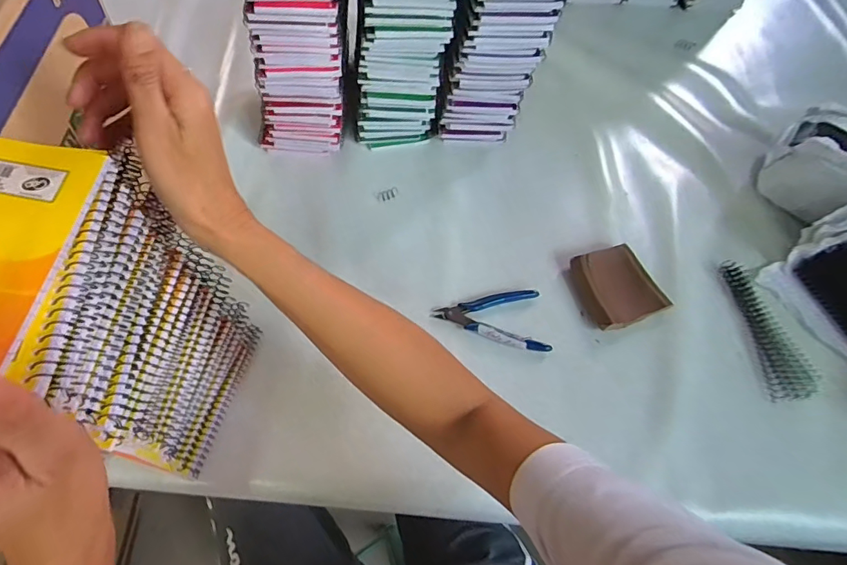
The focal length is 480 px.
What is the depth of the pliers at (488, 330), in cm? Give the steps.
Edge pixels: (431, 314), (552, 349)
Real span parallel to the image plane ≈ 13.8 cm
Span in pixels = √((552 − 431)² + (349 − 314)²) = 126 px
Depth = focal length × real span ÷ span in pixels = 480 × 13.8 ÷ 126 = 52.6 cm
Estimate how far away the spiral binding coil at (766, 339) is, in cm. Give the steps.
Edge pixels: (718, 267), (806, 398)
Real span parallel to the image plane ≈ 17.8 cm
Span in pixels = √((806 − 718)² + (398 − 267)²) = 158 px
Depth = focal length × real span ÷ span in pixels = 480 × 17.8 ÷ 158 = 54.1 cm
